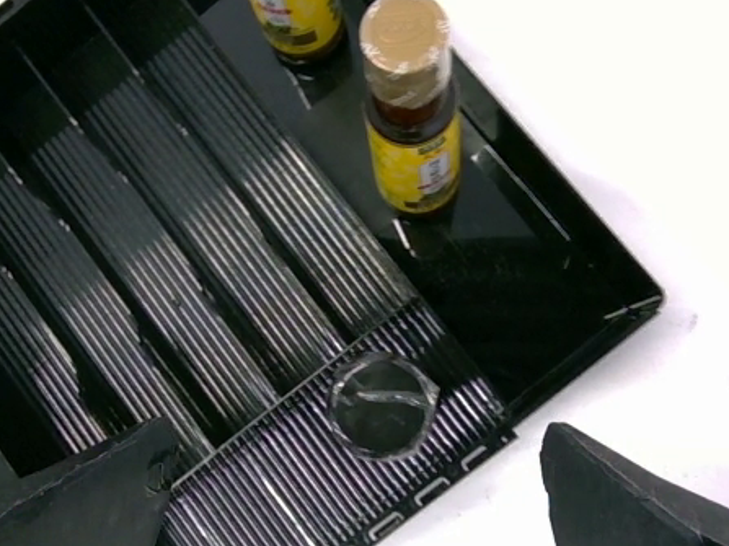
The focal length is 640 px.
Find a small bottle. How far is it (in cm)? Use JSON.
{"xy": [406, 33], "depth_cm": 20.0}
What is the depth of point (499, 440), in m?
0.296
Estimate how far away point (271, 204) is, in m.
0.351
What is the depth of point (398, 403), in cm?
23.7
